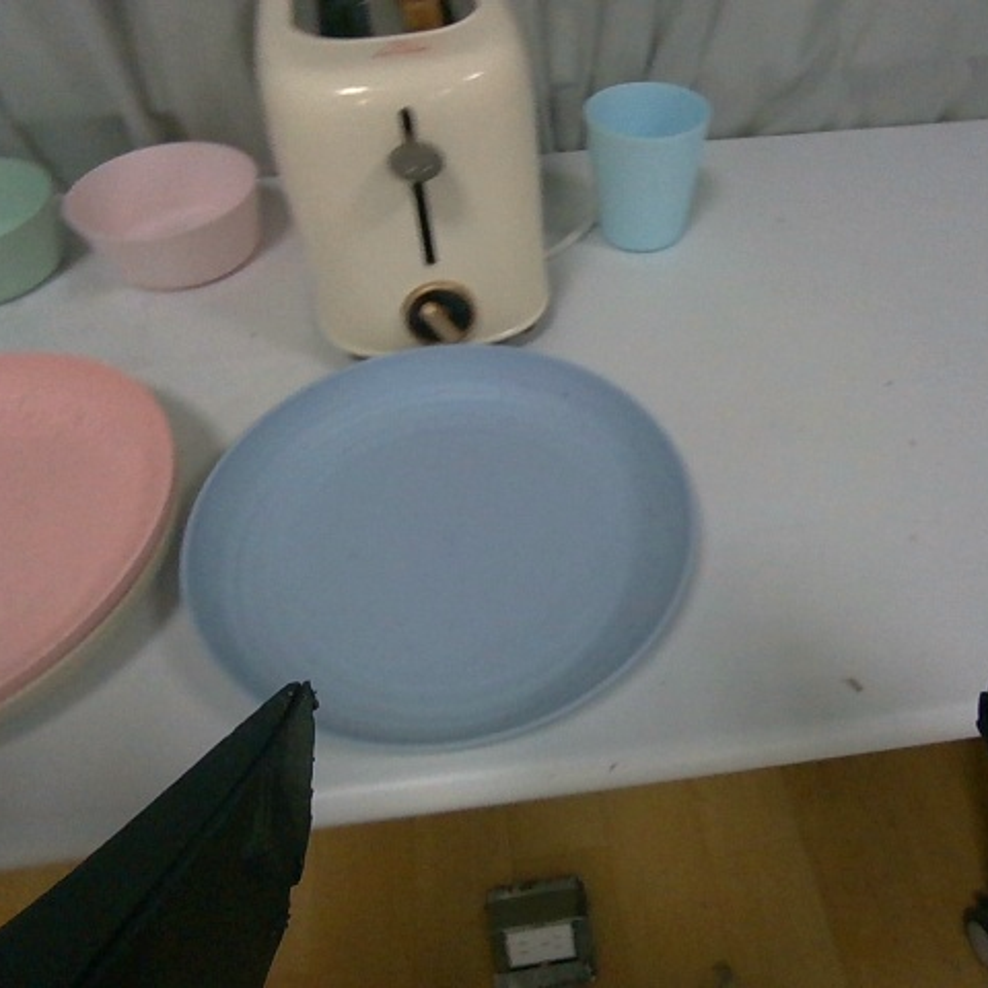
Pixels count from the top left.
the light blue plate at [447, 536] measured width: 0.22 m.
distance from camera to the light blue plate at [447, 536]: 0.39 m.
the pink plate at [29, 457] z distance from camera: 0.42 m.
